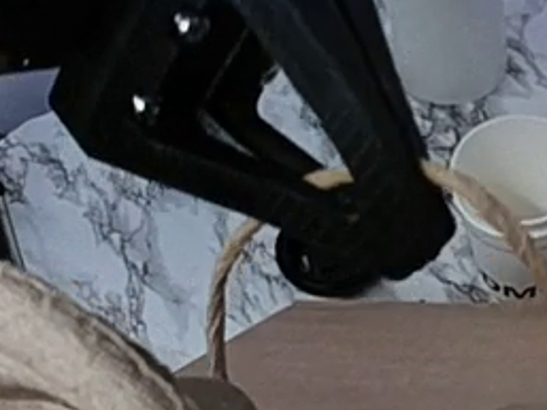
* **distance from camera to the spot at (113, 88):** 14.9 cm
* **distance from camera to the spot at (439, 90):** 64.6 cm
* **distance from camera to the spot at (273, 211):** 14.9 cm
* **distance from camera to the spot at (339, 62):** 12.9 cm
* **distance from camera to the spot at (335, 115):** 13.2 cm
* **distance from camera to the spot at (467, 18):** 57.9 cm
